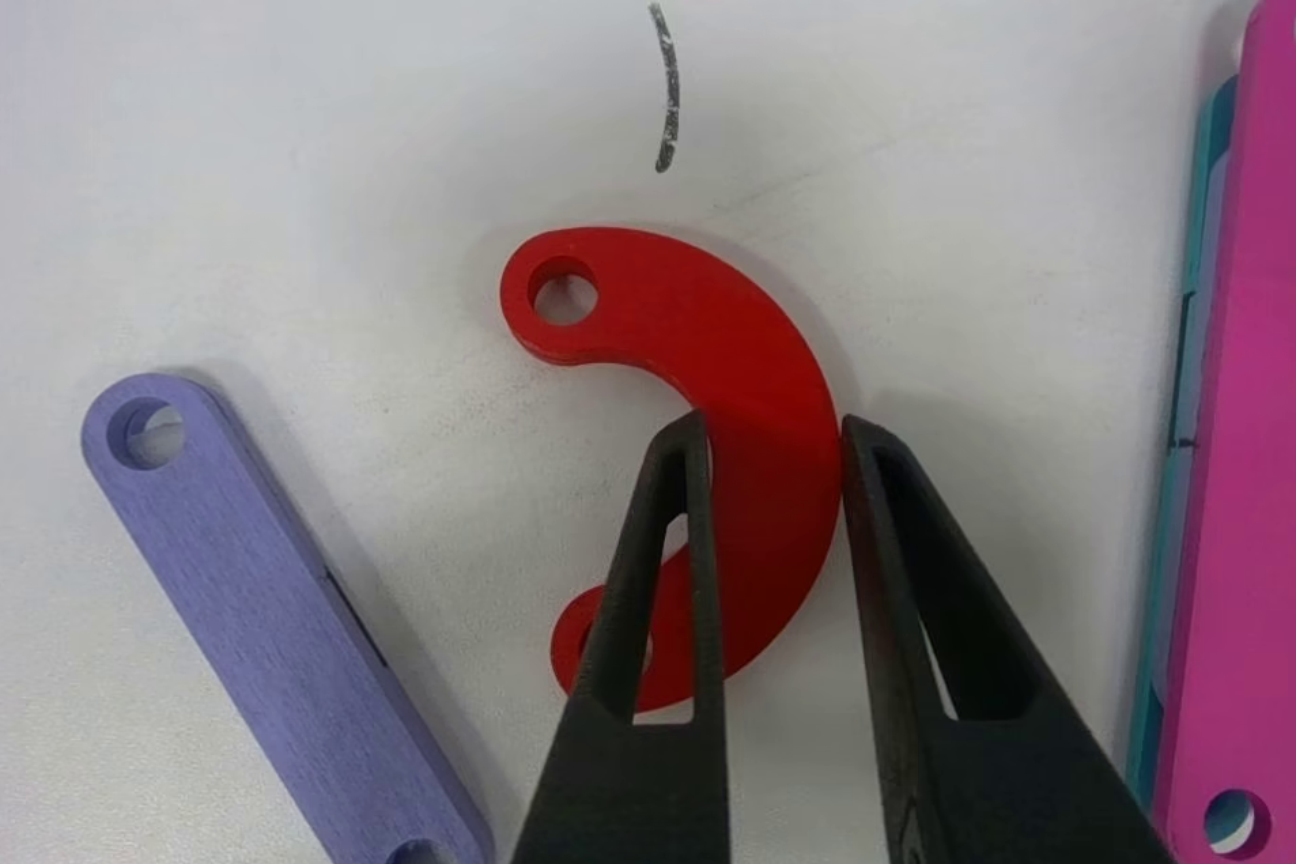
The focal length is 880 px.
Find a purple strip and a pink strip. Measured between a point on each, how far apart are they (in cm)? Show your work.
Purple strip: pixel (280, 655), depth ≈ 11.9 cm
Pink strip: pixel (1273, 451), depth ≈ 12.2 cm
Offset in the image plane ≈ 14.0 cm
Depth offset = 12.2 - 11.9 = 0.3 cm
Total distance = √(offset in the image plane² + depth offset²) = √(14.0² + 0.3²) = 14.0 cm
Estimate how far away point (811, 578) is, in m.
0.120
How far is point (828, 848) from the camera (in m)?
0.129
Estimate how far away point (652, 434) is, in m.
0.132
